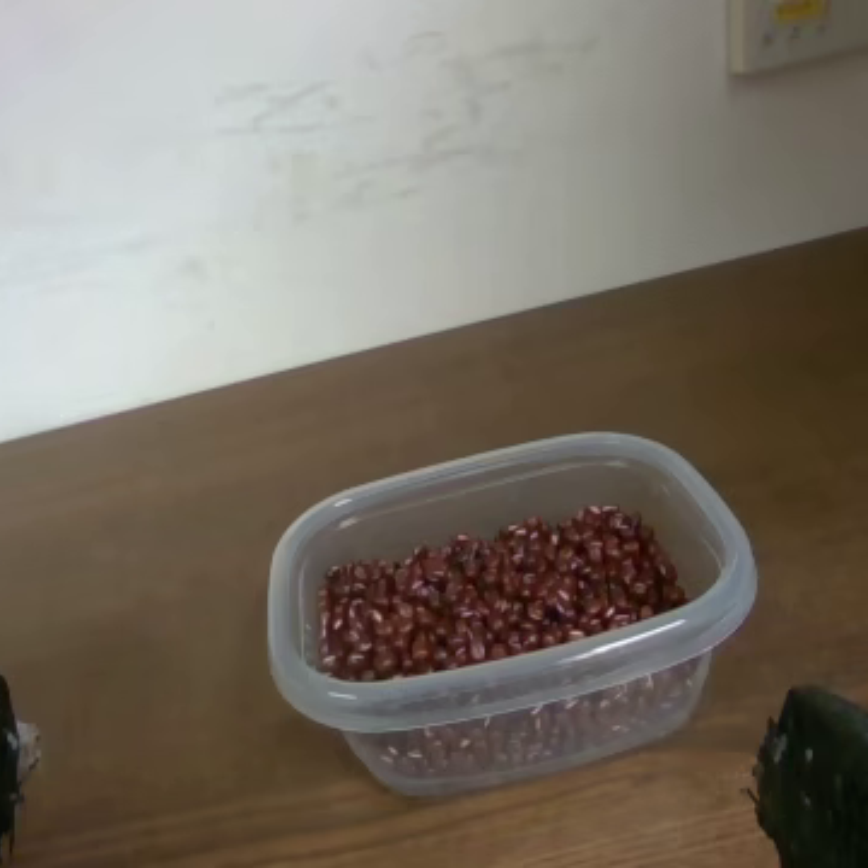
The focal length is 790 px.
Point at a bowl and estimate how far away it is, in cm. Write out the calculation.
Location: (473, 726)
Edge pixels: (272, 675), (752, 555)
Apparent span = sqrt((752 - 272)**2 + (675 - 555)**2) = 495 px
Real span ~ 15.6 cm
Distance = focal length * real span / apparent span = 790 * 15.6 / 495 = 24.9 cm
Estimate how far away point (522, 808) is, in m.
0.268
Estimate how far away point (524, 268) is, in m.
0.620
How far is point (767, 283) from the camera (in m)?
0.585
